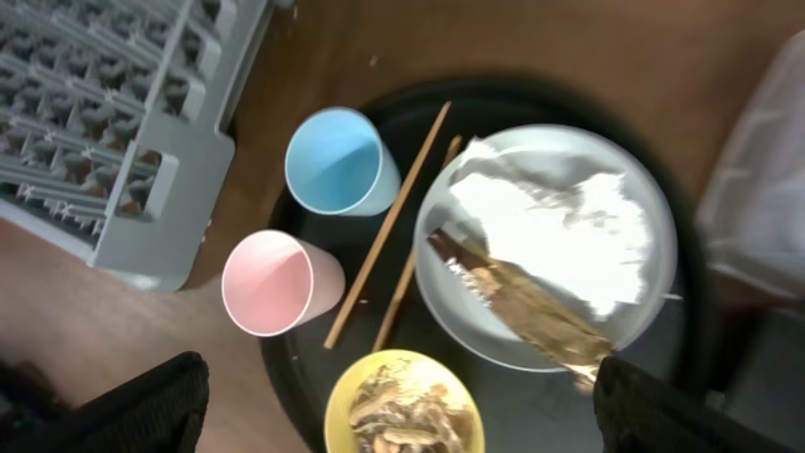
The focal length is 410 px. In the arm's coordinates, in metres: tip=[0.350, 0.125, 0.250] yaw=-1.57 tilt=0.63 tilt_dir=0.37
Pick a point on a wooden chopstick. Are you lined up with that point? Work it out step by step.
Wooden chopstick: at (393, 214)
Going straight down, the gripper lands at: (477, 313)
Offset right in the picture ≈ -0.072 m
Offset up in the picture ≈ 0.084 m
Picture right, in the arm's axes = (cos(yaw), sin(yaw)) = (cos(-1.57), sin(-1.57)) = (0.001, -1.000)
Picture up, in the arm's axes = (-sin(yaw), cos(yaw)) = (1.000, 0.001)
Move = offset right × picture right + offset up × picture up = -0.072 × (0.001, -1.000) + 0.084 × (1.000, 0.001) = (0.084, 0.072) m
Target = tip + move = (0.350, 0.125) + (0.084, 0.072) = (0.434, 0.197) m
Length of the move = √(0.084² + 0.072²) = 0.111 m
Lined up (within 0.02 m)? 0.111 ≥ 0.02, so no
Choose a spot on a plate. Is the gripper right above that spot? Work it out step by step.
Plate: at (562, 152)
Going straight down, the gripper lands at: (477, 313)
Offset right in the picture ≈ 0.070 m
Offset up in the picture ≈ 0.127 m
Picture right, in the arm's axes = (cos(yaw), sin(yaw)) = (cos(-1.57), sin(-1.57)) = (0.001, -1.000)
Picture up, in the arm's axes = (-sin(yaw), cos(yaw)) = (1.000, 0.001)
Move = offset right × picture right + offset up × picture up = 0.070 × (0.001, -1.000) + 0.127 × (1.000, 0.001) = (0.127, -0.070) m
Target = tip + move = (0.350, 0.125) + (0.127, -0.070) = (0.477, 0.055) m
Length of the move = √(0.127² + (-0.070)²) = 0.145 m
Lined up (within 0.02 m)? 0.145 ≥ 0.02, so no
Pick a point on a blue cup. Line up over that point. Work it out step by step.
Blue cup: at (342, 174)
Going straight down, the gripper lands at: (477, 313)
Offset right in the picture ≈ -0.110 m
Offset up in the picture ≈ 0.116 m
Picture right, in the arm's axes = (cos(yaw), sin(yaw)) = (cos(-1.57), sin(-1.57)) = (0.001, -1.000)
Picture up, in the arm's axes = (-sin(yaw), cos(yaw)) = (1.000, 0.001)
Move = offset right × picture right + offset up × picture up = -0.110 × (0.001, -1.000) + 0.116 × (1.000, 0.001) = (0.116, 0.110) m
Target = tip + move = (0.350, 0.125) + (0.116, 0.110) = (0.466, 0.235) m
Length of the move = √(0.116² + 0.110²) = 0.160 m
Lined up before the move (within 0.02 m)? 0.160 ≥ 0.02, so no
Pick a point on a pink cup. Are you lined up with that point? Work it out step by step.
Pink cup: at (283, 276)
Going straight down, the gripper lands at: (477, 313)
Offset right in the picture ≈ -0.156 m
Offset up in the picture ≈ 0.029 m
Picture right, in the arm's axes = (cos(yaw), sin(yaw)) = (cos(-1.57), sin(-1.57)) = (0.001, -1.000)
Picture up, in the arm's axes = (-sin(yaw), cos(yaw)) = (1.000, 0.001)
Move = offset right × picture right + offset up × picture up = -0.156 × (0.001, -1.000) + 0.029 × (1.000, 0.001) = (0.029, 0.156) m
Target = tip + move = (0.350, 0.125) + (0.029, 0.156) = (0.379, 0.281) m
Length of the move = √(0.029² + 0.156²) = 0.159 m
Lined up (within 0.02 m)? 0.159 ≥ 0.02, so no
